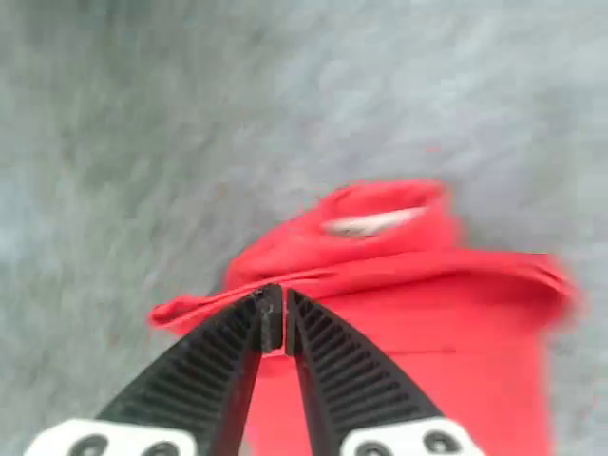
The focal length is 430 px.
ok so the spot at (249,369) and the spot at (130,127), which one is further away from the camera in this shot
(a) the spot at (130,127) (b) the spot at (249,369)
(a)
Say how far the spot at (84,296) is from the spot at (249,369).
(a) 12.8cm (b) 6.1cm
(a)
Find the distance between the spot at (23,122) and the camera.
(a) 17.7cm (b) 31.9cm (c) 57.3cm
(a)
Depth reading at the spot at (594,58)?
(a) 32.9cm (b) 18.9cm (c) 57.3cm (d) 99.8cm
(b)
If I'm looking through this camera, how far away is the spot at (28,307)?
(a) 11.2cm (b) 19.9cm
(b)
